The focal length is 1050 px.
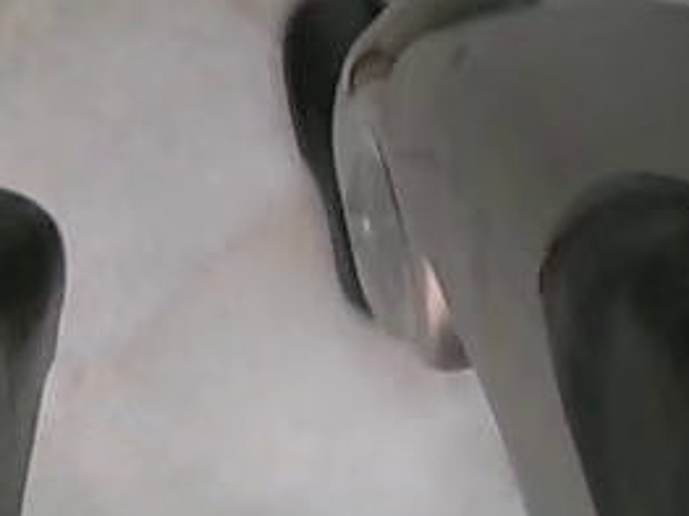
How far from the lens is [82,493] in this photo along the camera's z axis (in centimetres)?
61.0

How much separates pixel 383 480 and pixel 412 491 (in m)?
0.02

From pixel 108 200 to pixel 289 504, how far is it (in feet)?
0.68

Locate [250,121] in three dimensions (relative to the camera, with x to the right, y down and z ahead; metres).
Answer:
(-0.053, -0.075, 0.574)

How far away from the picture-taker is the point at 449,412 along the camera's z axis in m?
0.62

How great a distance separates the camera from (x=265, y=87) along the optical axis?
1.875 ft

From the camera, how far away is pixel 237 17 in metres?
0.56

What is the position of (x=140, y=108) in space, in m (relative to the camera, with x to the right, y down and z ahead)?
(-0.113, -0.083, 0.568)

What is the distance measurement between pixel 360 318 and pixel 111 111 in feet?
0.60

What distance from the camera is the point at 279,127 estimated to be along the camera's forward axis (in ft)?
1.89

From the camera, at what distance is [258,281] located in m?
0.59

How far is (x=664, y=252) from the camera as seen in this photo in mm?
90

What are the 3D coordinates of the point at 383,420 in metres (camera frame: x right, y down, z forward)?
(0.021, 0.093, 0.616)

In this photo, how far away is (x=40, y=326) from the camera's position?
93 mm

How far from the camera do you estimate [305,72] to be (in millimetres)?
565
